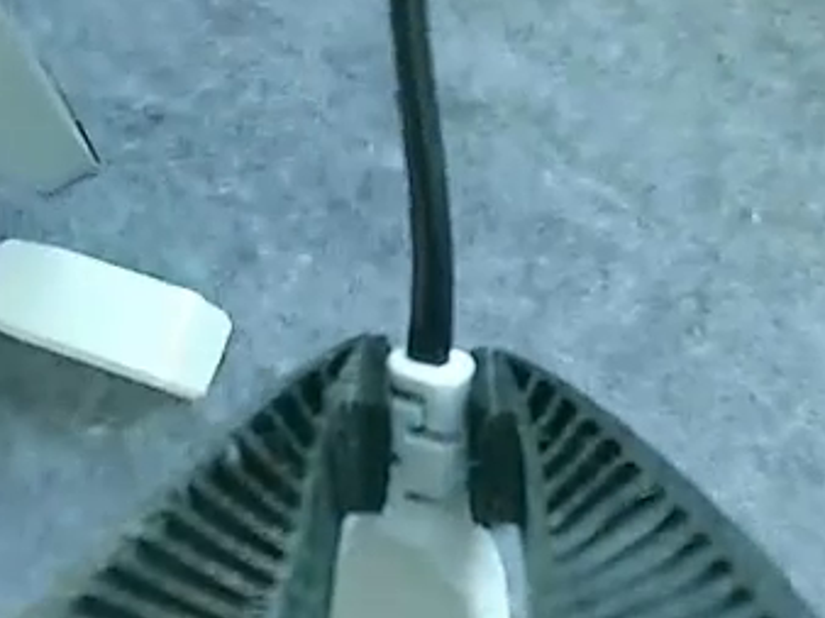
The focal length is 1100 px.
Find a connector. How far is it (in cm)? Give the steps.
Position in the image: (101, 318)
Edges: (75, 362), (109, 265)
Size in the image = √((109 - 75)² + (362 - 265)²) = 103 px
Physical size ≈ 2.0 cm
Distance = focal length × physical size / size in the image = 1100 × 2.0 / 103 = 21.4 cm
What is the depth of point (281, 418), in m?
0.107
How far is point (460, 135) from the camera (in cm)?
27.7
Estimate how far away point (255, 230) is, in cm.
26.5
